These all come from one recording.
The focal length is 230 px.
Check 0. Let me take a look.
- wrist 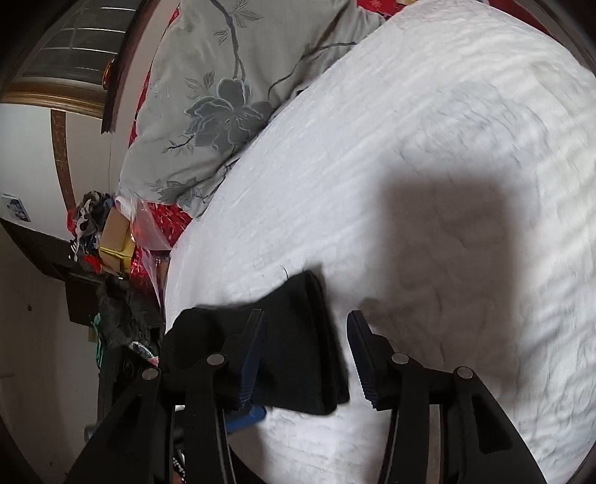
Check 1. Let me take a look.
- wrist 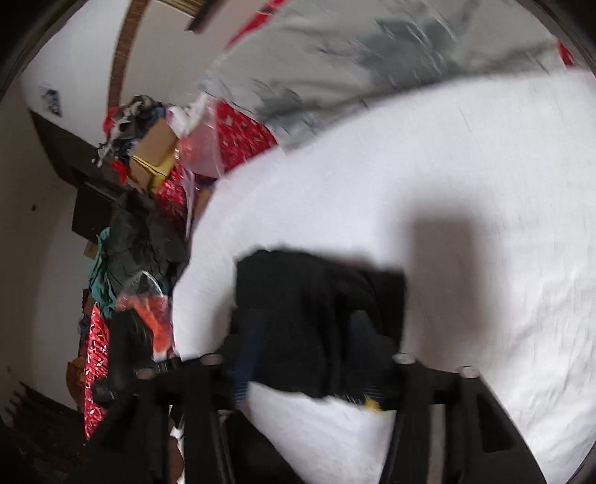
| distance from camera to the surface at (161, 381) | 0.065 metres. |
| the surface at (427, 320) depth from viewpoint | 0.159 metres. |
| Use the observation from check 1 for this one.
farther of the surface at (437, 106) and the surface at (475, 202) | The surface at (437, 106). |
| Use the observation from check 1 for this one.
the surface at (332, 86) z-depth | 0.309 metres. |
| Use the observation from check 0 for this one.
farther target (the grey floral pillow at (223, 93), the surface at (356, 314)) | The grey floral pillow at (223, 93). |
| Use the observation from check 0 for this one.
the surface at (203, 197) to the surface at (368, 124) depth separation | 0.356 metres. |
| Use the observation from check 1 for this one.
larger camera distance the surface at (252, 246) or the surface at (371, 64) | The surface at (252, 246). |
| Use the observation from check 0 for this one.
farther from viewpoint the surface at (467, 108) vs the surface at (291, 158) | The surface at (291, 158). |
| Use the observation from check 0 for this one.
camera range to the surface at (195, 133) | 0.338 metres. |
